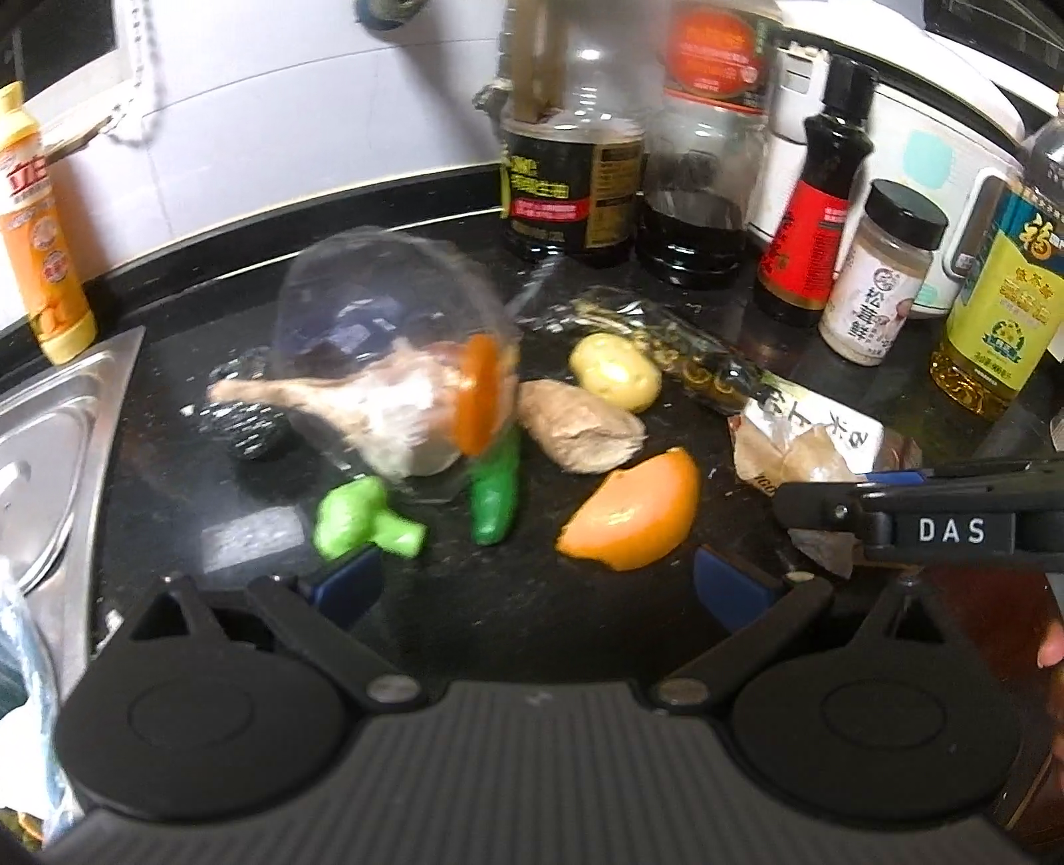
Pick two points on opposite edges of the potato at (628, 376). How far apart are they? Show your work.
Physical span: about 4.7 cm
Edge pixels: (574, 345), (658, 394)
Span in pixels = sqrt((658 - 574)^2 + (394 - 345)^2) = 97 px
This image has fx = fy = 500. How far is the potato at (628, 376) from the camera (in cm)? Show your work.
Depth = focal length * physical span / span in pixels = 500 * 4.7 / 97 = 24.2 cm
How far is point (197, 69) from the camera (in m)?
0.23
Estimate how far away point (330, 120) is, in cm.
31.2
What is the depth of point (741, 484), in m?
0.22
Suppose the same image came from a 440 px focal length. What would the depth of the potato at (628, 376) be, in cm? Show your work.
Depth = focal length * physical span / span in pixels = 440 * 4.7 / 97 = 21.3 cm
